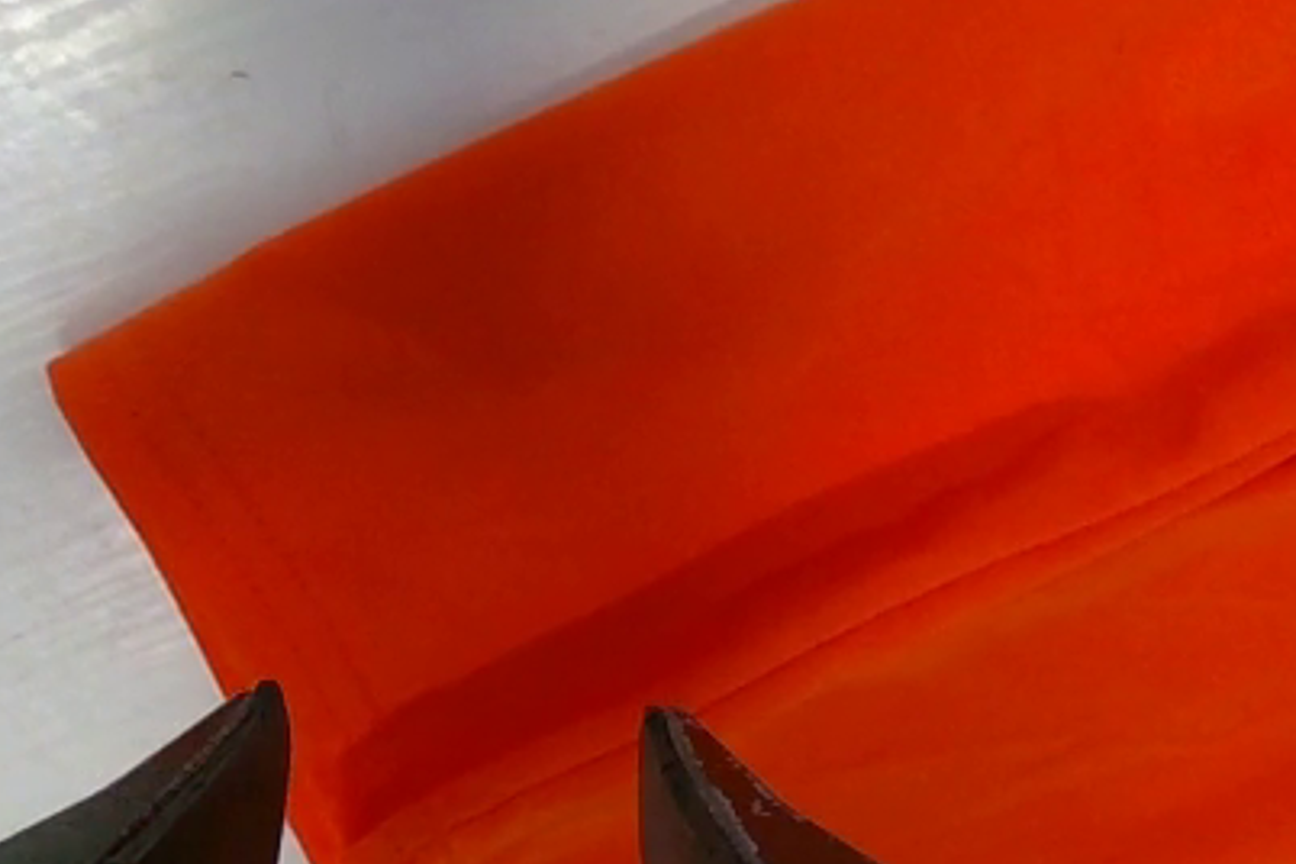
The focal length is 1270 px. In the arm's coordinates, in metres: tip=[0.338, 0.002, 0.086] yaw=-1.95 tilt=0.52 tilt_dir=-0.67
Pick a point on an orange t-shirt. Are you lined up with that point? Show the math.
Orange t-shirt: pixel (984, 385)
Spot straight below the gripper: (413, 529)
Offset right in the image ≈ 0.100 m
Offset up in the image ≈ 0.022 m
Image right, in the arm's axes = (cos(yaw), sin(yaw)) = (cos(-1.95), sin(-1.95)) = (-0.370, -0.929)
Image up, in the arm's axes = (-sin(yaw), cos(yaw)) = (0.929, -0.370)
Move = offset right × image right + offset up × image up = 0.100 × (-0.370, -0.929) + 0.022 × (0.929, -0.370) = (-0.017, -0.101) m
Target = tip + move = (0.338, 0.002) + (-0.017, -0.101) = (0.321, -0.099) m
Distance to move = √((-0.017)² + (-0.101)²) = 0.102 m
Lined up (within 0.02 m)? 0.102 ≥ 0.02, so no
